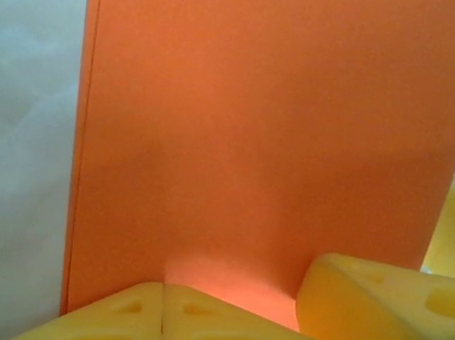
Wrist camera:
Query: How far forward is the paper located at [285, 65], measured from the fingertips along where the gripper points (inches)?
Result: 0.4 inches
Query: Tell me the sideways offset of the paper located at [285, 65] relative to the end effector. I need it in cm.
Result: Right by 2.1 centimetres
